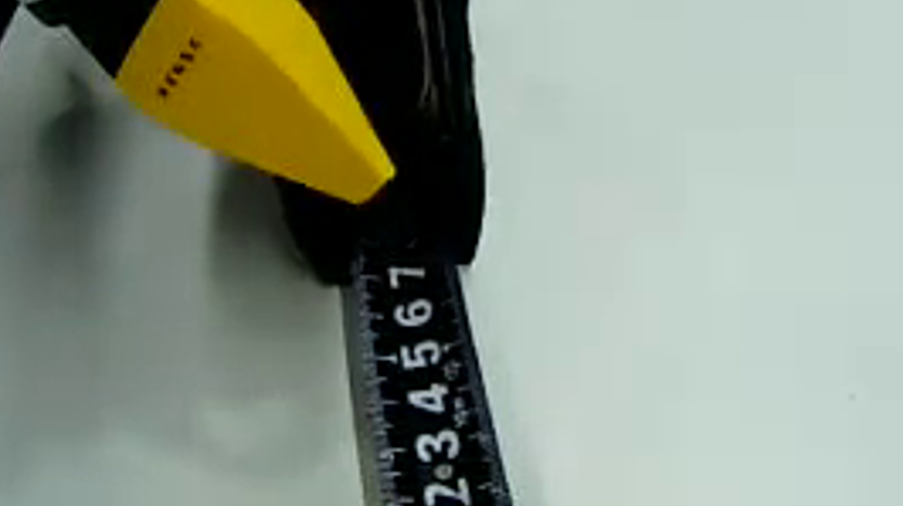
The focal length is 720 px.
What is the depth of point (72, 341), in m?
0.160
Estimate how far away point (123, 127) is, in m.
0.208
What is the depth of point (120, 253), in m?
0.176
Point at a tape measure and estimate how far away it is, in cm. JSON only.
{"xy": [439, 497], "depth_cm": 12.0}
